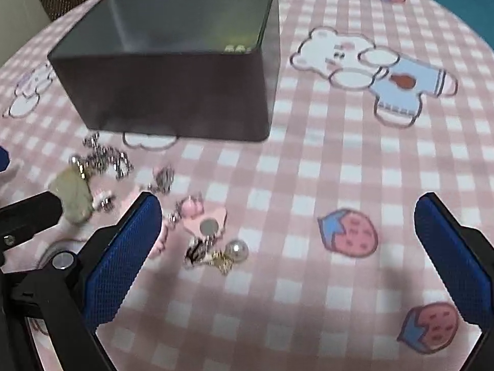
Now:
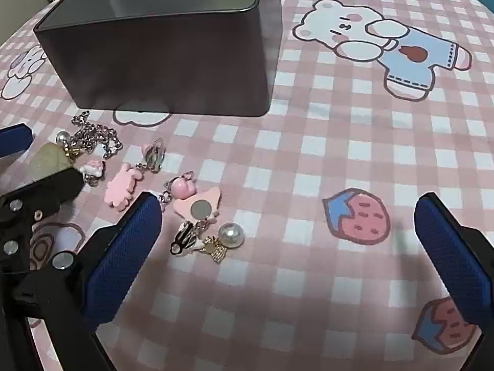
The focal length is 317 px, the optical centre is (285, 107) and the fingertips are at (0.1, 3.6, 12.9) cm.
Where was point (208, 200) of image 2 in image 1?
[216, 219]
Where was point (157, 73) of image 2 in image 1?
[164, 101]
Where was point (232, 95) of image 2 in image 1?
[235, 122]
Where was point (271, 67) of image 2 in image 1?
[271, 96]
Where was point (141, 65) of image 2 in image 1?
[151, 95]
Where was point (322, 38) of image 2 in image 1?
[317, 67]
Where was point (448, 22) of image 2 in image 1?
[437, 49]
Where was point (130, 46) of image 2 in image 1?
[141, 78]
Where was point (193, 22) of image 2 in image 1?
[199, 57]
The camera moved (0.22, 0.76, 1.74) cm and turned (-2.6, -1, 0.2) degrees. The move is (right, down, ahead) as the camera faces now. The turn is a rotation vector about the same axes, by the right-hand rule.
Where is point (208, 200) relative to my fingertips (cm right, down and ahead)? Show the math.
Match in image 1: (216, 219)
Lens distortion: too large to triangulate
Depth by eye ~ 14.1 cm
Right of the camera ~ -3.6 cm
Down from the camera ~ 4.4 cm
From the fingertips = (right, down, depth) - fingertips = (-3.6, 4.4, 14.1) - (0.1, 3.6, 12.9) = (-3.7, 0.8, 1.2) cm
Would closing now pinch that exact spot? maybe
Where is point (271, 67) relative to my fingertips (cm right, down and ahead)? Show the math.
Match in image 1: (271, 96)
Lens distortion: small
Without the rotation = (271, 96) rotated by (2.6, 1, -0.2) degrees = (276, 82)
Shift in y = 82 - 67 = 15 px
Pixels from centre = 82 - 107 = -25 px
Depth = (focal length * move down - pixels from centre * move ahead) / shift = (317 * 0.76 - (-25) * 1.74) / 15 = (240.92 - (-43.5)) / 15 = 284.42 / 15 = 19.0 cm
Right of the camera = (x - centre x) * depth / focal length = (271 - 285) * 19.0 / 317 = -0.8 cm
Down from the camera = (y - centre y) * depth / focal length = (67 - 107) * 19.0 / 317 = -2.4 cm
From the fingertips = (right, down, depth) - fingertips = (-0.8, -2.4, 19.0) - (0.1, 3.6, 12.9) = (-0.9, -6.0, 6.1) cm
Would closing now pinch that exact spot? no
